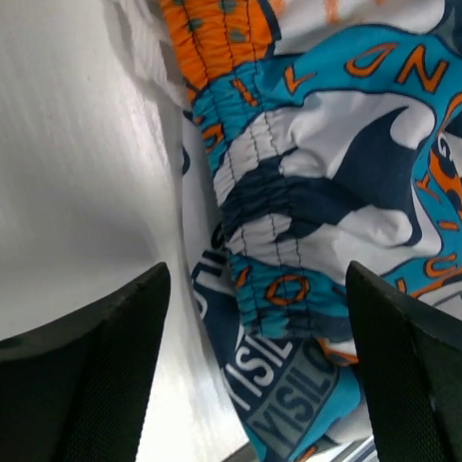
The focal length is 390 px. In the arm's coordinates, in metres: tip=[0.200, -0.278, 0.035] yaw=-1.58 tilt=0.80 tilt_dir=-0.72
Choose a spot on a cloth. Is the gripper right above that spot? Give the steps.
Cloth: pixel (355, 105)
Going straight down, the gripper lands at: (255, 271)
Offset right in the picture ≈ 0.043 m
Offset up in the picture ≈ 0.060 m
Picture right, in the arm's axes = (cos(yaw), sin(yaw)) = (cos(-1.58), sin(-1.58)) = (-0.009, -1.000)
Picture up, in the arm's axes = (-sin(yaw), cos(yaw)) = (1.000, -0.009)
Move = offset right · picture right + offset up · picture up = 0.043 · (-0.009, -1.000) + 0.060 · (1.000, -0.009) = (0.060, -0.044) m
New position = tip + move = (0.200, -0.278) + (0.060, -0.044) = (0.260, -0.322) m
Distance to move = √(0.060² + (-0.044)²) = 0.074 m
Lined up (within 0.02 m)? 0.074 ≥ 0.02, so no
